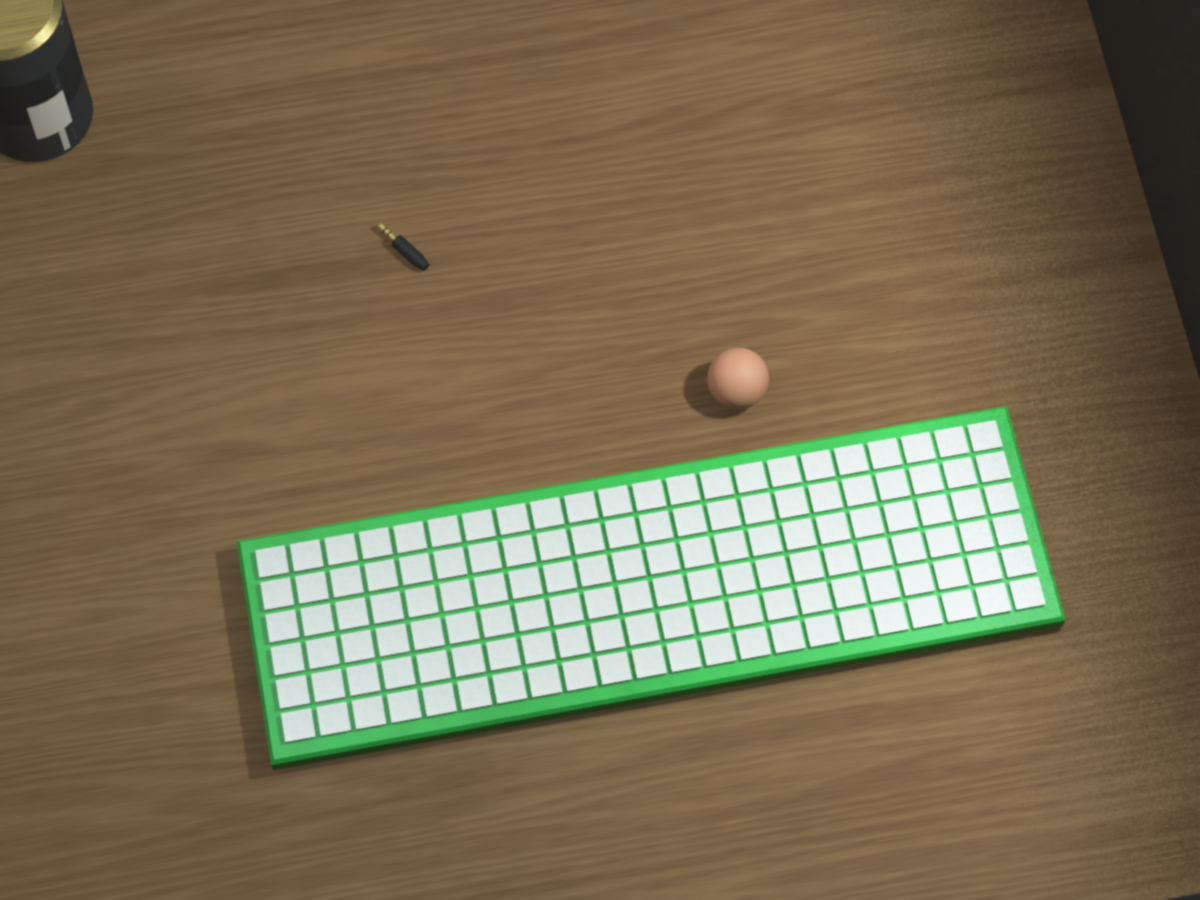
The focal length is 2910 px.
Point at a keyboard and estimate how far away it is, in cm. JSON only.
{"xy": [644, 586], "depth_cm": 157.9}
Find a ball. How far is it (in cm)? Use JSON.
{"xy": [738, 378], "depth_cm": 161.2}
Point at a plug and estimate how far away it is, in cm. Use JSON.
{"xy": [406, 249], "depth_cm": 167.1}
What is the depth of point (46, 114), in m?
1.65
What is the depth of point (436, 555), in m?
1.59
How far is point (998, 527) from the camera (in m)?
1.59
